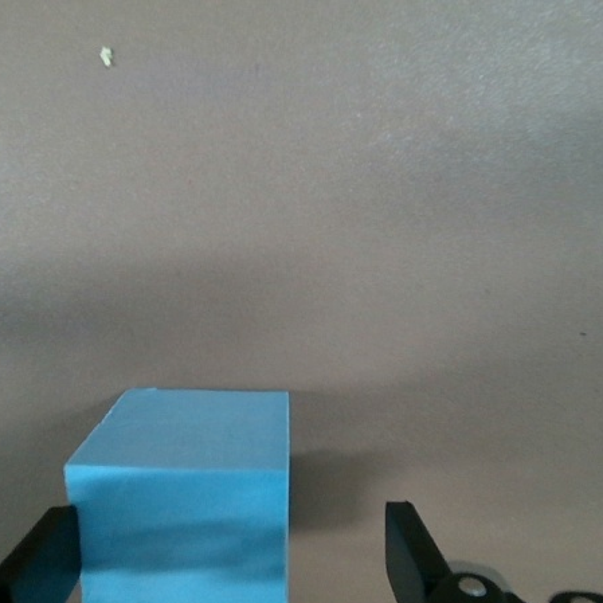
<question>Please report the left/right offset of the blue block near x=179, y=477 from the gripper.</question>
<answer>Around 1.3 cm to the left.</answer>
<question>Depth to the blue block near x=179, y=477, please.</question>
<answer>13.8 cm.</answer>
